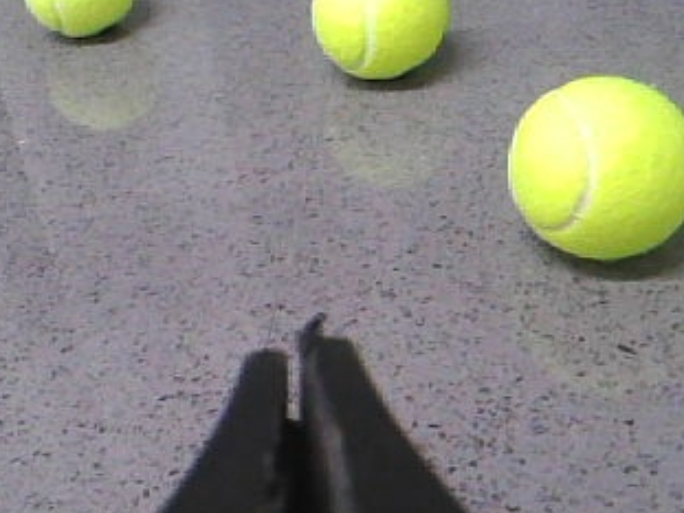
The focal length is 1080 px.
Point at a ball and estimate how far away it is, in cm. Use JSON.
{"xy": [603, 155], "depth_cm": 36.7}
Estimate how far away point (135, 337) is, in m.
0.397
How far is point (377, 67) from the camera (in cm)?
52.8
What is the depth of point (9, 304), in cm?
42.7
